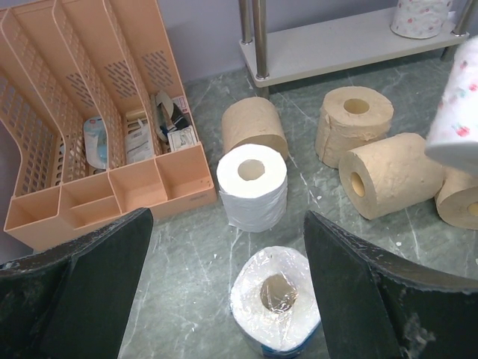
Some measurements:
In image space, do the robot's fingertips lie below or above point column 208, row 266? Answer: above
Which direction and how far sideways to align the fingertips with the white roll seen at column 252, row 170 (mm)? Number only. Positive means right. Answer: 19
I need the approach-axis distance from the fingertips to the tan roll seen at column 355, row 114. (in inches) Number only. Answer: 13.5
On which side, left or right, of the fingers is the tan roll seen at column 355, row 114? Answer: right
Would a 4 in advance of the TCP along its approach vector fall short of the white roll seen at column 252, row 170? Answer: yes
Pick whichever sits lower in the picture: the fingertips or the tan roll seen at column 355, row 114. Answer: the fingertips
